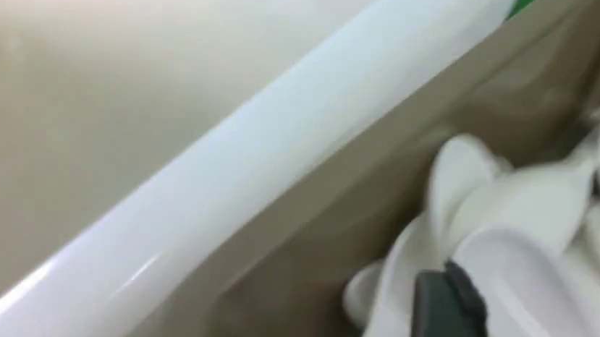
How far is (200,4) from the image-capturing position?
0.394 m

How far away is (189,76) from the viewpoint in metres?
0.362

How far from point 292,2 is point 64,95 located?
0.143 m

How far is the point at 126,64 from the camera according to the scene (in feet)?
1.202

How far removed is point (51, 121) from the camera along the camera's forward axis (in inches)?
13.53

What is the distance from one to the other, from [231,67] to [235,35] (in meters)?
0.025

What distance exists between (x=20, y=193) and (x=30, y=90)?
0.066 m

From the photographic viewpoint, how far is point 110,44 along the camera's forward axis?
0.375 meters

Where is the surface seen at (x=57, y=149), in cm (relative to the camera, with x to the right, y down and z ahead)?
(-12.2, -1.0, 33.4)

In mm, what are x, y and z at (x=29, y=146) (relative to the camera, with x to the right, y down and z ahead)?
(-136, -11, 335)

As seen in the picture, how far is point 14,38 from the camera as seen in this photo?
0.376m

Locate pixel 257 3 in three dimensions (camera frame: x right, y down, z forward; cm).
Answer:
(-2.6, -10.0, 39.5)

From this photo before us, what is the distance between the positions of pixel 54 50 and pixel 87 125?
0.060 meters

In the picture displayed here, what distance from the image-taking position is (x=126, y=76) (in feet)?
1.186

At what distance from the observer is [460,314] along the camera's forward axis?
0.316 ft

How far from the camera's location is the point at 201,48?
0.374 metres
